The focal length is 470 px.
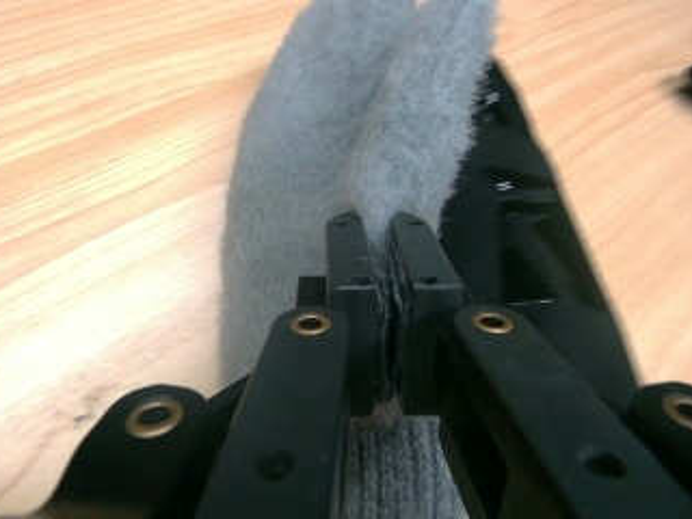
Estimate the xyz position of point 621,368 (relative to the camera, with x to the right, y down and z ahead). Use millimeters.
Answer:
(109, 43, 185)

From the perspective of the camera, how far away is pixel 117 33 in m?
0.22

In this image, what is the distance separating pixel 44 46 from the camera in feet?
0.69

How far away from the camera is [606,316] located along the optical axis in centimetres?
19.3

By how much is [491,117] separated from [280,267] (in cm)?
13.5

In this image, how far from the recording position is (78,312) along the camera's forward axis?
16.5cm

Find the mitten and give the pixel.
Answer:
(360, 130)

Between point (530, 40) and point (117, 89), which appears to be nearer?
point (117, 89)

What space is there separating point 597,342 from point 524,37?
194mm

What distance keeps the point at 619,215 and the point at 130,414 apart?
24.8cm

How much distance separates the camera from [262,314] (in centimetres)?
15.7

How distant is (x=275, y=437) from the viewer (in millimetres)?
54

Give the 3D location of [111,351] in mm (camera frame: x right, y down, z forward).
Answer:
(-82, 32, 162)

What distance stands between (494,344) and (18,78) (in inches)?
8.97

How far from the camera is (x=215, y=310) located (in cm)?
17.6

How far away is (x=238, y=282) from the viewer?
16.8cm

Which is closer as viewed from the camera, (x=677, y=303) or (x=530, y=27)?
(x=677, y=303)

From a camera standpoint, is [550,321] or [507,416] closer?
[507,416]
